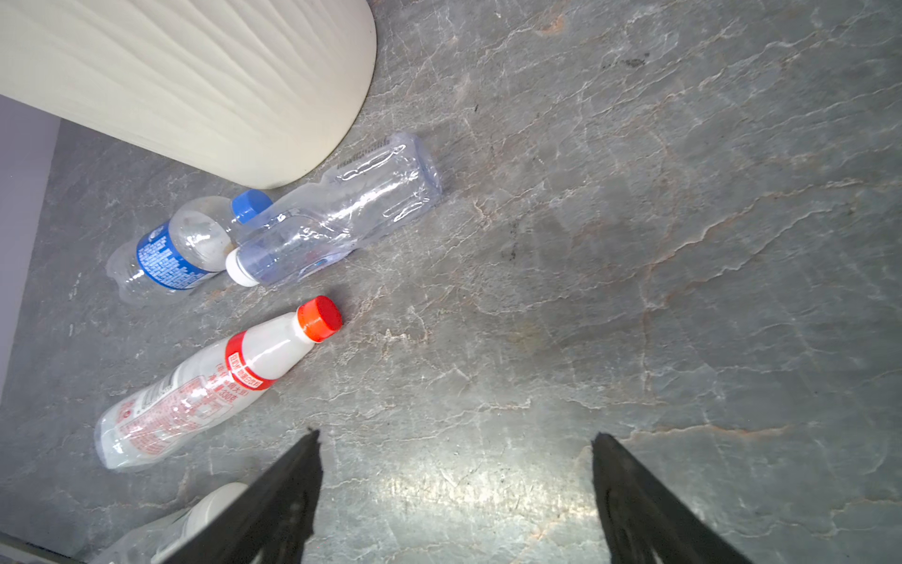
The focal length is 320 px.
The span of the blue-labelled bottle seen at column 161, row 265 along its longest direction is 6.2 in.
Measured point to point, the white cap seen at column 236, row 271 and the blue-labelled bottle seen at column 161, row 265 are 3.2 in apart.
